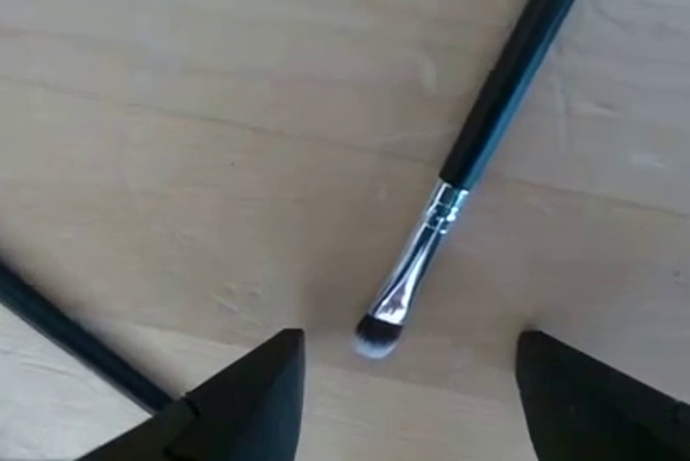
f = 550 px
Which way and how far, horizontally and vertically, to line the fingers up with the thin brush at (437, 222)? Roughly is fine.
0 cm to the right; 3 cm up
